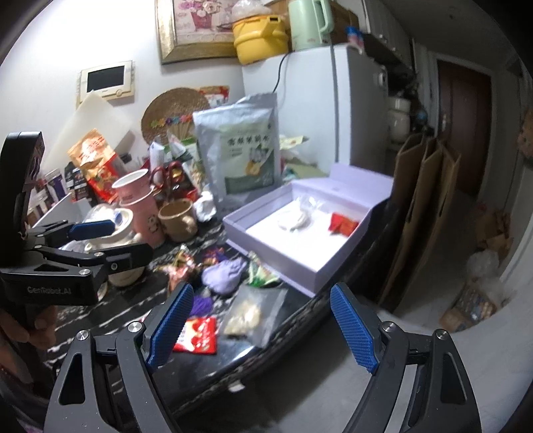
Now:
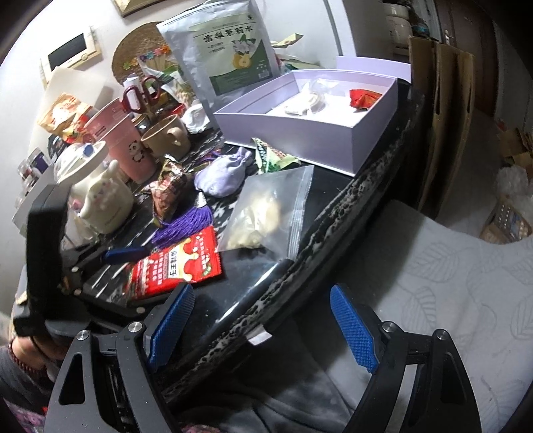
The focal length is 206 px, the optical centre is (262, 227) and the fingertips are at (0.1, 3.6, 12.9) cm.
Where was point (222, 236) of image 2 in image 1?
[221, 325]
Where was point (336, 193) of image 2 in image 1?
[298, 308]
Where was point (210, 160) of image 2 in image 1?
[215, 259]
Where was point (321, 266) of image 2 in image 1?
[280, 350]
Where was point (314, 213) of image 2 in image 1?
[282, 319]
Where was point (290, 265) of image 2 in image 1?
[261, 349]
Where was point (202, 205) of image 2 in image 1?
[206, 296]
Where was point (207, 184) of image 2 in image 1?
[212, 283]
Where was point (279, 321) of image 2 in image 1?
[249, 379]
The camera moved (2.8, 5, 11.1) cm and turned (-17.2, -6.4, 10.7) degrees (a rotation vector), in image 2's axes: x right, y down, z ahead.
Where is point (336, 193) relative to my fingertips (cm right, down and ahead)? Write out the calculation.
Match in image 1: (298, 308)
Lens distortion: too large to triangulate
Depth ≈ 19.1 cm
Right of the camera ≈ 7.2 cm
Down from the camera ≈ -3.3 cm
Offset = (right, down, depth) − fingertips = (7.2, -3.3, 19.1) − (0.1, 3.6, 12.9) = (7.1, -6.9, 6.2) cm
Between the fingers? no
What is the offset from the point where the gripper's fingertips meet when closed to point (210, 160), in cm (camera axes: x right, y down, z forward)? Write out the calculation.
Match in image 1: (215, 259)
Lens distortion: too large to triangulate
Depth ≈ 27.6 cm
Right of the camera ≈ -7.4 cm
Down from the camera ≈ -9.5 cm
Offset = (right, down, depth) − fingertips = (-7.4, -9.5, 27.6) − (0.1, 3.6, 12.9) = (-7.5, -13.1, 14.7) cm
Between the fingers? no
